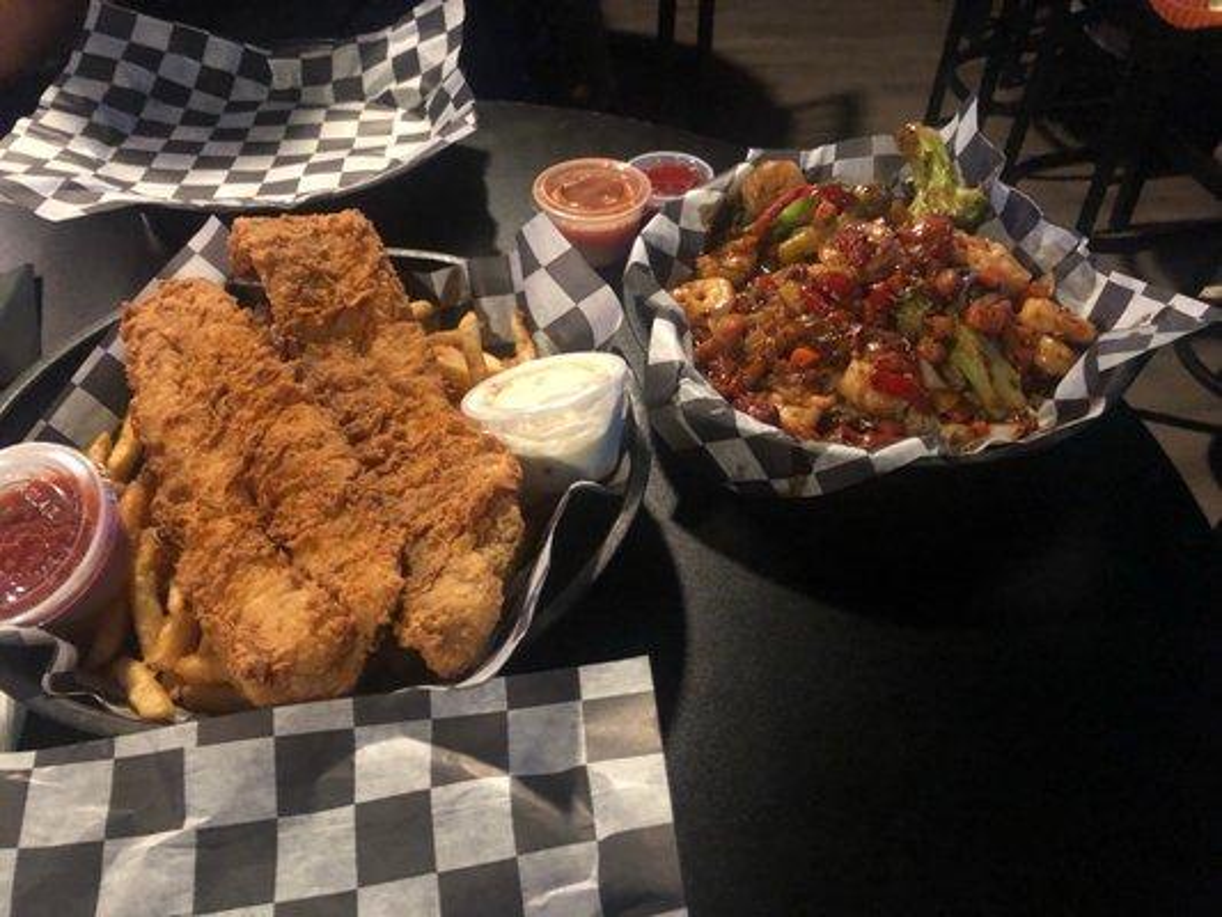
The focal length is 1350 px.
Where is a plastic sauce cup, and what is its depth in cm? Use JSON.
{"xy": [555, 418], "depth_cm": 55.9}
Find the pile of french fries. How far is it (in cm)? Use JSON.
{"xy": [152, 594], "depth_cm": 53.2}
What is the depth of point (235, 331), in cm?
59.3
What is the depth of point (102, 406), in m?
0.604
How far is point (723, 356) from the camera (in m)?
0.647
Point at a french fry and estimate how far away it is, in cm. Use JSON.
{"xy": [145, 592], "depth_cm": 53.2}
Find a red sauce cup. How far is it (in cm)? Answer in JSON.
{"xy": [594, 205], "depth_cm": 72.1}
